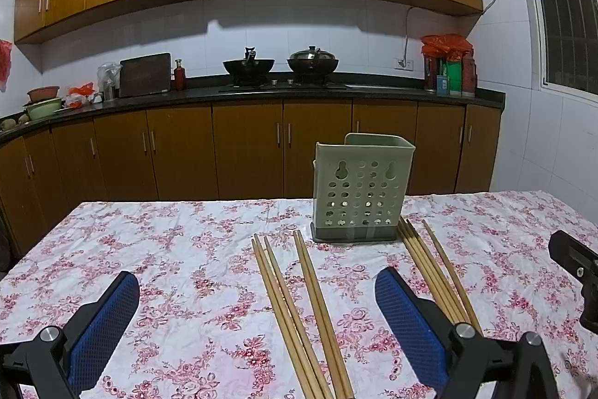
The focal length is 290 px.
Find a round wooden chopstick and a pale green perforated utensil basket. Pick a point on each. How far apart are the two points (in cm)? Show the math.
Round wooden chopstick: at (270, 282), depth ≈ 32.2 cm
Pale green perforated utensil basket: at (362, 176), depth ≈ 35.2 cm
Gap across the image ≈ 17.5 cm
Depth gap = 35.2 − 32.2 = 3.0 cm
Straight-line distance = √(gap across the image² + depth gap²) = √(17.5² + 3.0²) = 17.8 cm
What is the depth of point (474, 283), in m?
0.273
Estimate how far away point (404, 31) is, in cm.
172.6
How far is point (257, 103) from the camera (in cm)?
144.6
